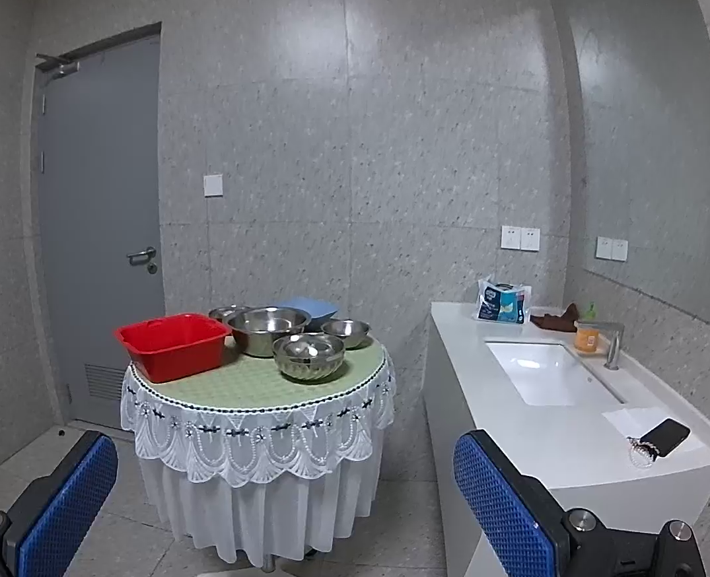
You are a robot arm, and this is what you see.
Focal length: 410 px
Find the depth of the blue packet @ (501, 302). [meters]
1.40
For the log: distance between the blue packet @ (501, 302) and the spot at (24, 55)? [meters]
2.70
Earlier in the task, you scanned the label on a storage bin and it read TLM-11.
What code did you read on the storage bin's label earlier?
TLM-11
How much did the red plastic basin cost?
I can't tell the basin's price from a photo.
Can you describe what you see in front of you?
A grey-tiled washroom with a round, cloth-covered table holding metal bowls and a red basin, beside a white counter with a sink, a tap and a few small items.
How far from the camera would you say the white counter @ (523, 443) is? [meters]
0.66
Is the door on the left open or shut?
It is shut.
